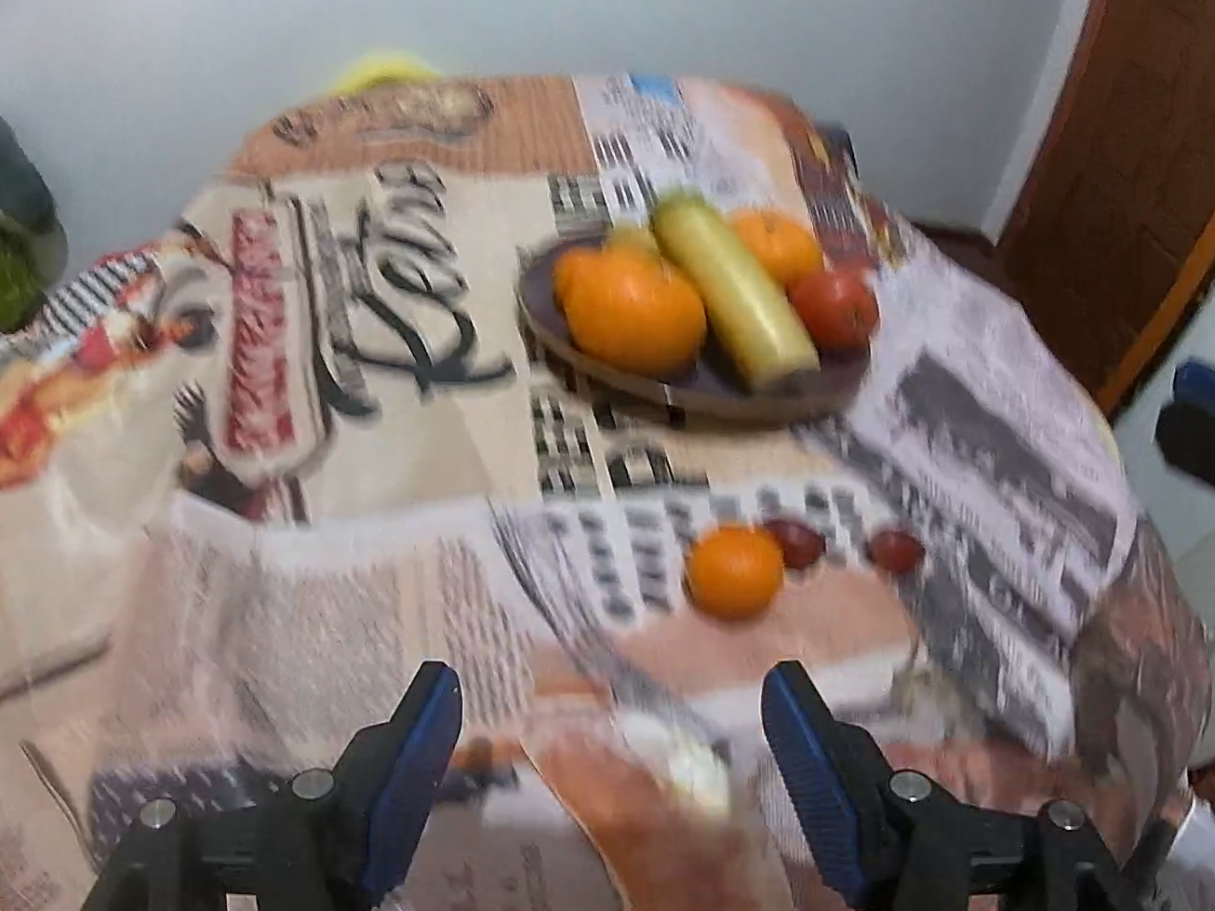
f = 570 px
Can I get the width of the small orange near (636, 313)? Roughly is fine.
0.06 metres
please estimate depth for the small dark red fruit near (894, 552)
Roughly is fine.
0.21 metres
Estimate the camera's range to the plate near (833, 384). Roughly is fine.
0.26 metres
